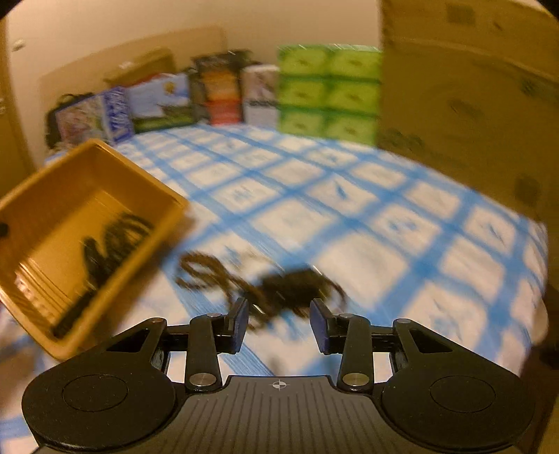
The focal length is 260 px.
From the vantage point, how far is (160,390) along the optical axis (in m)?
0.049

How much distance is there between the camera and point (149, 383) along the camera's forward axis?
0.050m

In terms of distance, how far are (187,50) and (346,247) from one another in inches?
72.84

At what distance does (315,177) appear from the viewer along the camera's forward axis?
1.497ft

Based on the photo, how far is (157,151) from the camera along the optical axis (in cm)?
65.9

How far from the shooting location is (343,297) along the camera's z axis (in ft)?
0.845

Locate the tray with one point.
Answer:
[45, 300]

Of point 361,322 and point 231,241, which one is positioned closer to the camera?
point 361,322

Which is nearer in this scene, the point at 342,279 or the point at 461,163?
the point at 342,279

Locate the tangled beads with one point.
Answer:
(266, 286)

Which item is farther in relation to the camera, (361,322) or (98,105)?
(98,105)

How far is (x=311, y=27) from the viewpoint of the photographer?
1.009 metres

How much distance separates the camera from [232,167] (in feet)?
1.680

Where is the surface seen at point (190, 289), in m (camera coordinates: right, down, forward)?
(-0.099, 0.054, 0.275)

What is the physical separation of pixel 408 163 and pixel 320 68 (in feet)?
1.005

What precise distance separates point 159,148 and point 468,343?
0.810 metres

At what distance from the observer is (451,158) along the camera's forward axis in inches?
16.42

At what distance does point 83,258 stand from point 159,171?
32.3 centimetres

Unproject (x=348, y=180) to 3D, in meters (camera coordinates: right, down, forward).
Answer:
(0.123, -0.107, 0.442)
